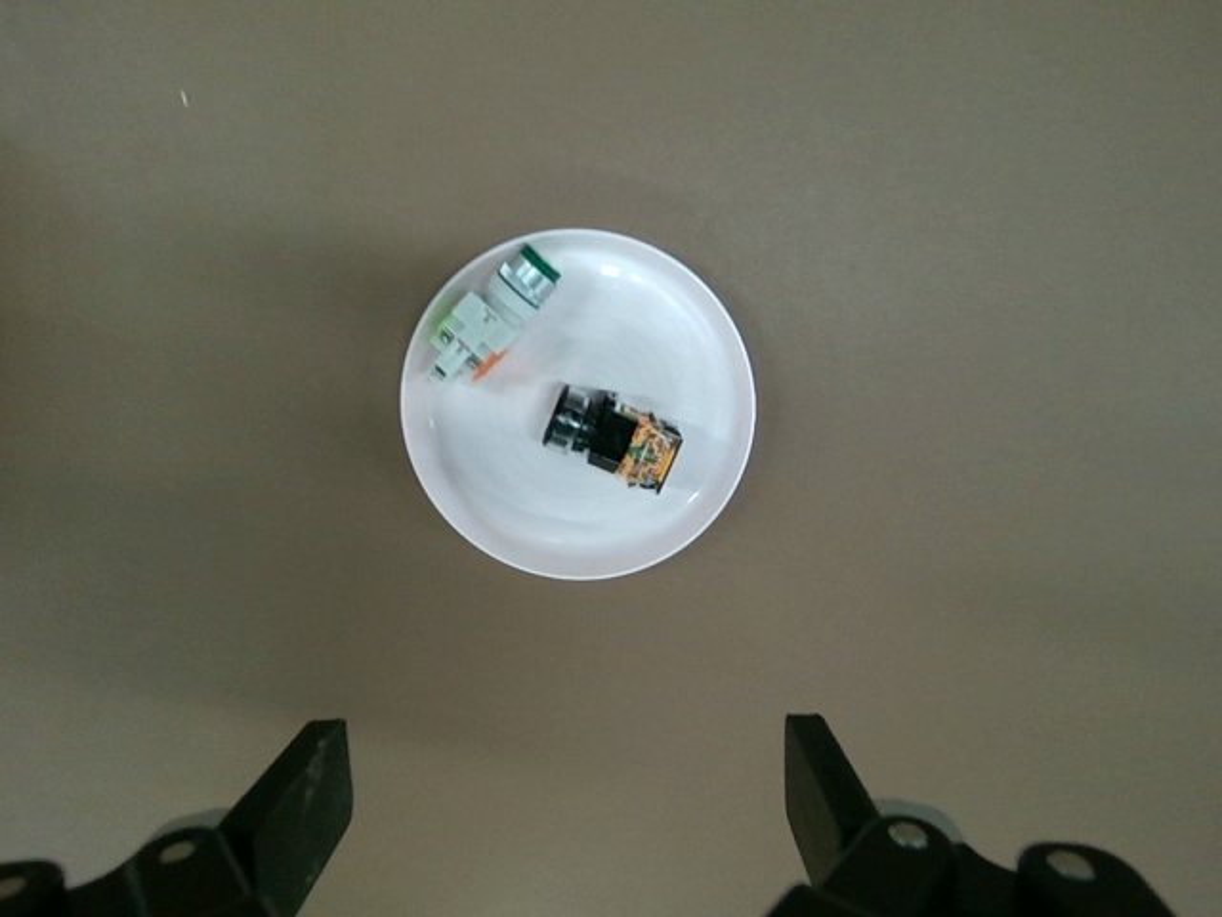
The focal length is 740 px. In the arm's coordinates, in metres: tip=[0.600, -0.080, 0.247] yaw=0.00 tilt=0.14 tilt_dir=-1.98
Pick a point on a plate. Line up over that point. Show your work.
Plate: pixel (634, 325)
Where the gripper would land: (613, 474)
Gap right in the picture ≈ 0.011 m
Gap up in the picture ≈ 0.074 m
Picture right, in the arm's axes = (cos(yaw), sin(yaw)) = (cos(0.00), sin(0.00)) = (1.000, 0.000)
Picture up, in the arm's axes = (-sin(yaw), cos(yaw)) = (0.000, 1.000)
Move = gap right × picture right + gap up × picture up = 0.011 × (1.000, 0.000) + 0.074 × (0.000, 1.000) = (0.011, 0.074) m
New position = tip + move = (0.600, -0.080) + (0.011, 0.074) = (0.611, -0.006) m
Distance to move = √(0.011² + 0.074²) = 0.075 m
Already lined up (within 0.02 m)? 0.075 ≥ 0.02, so no
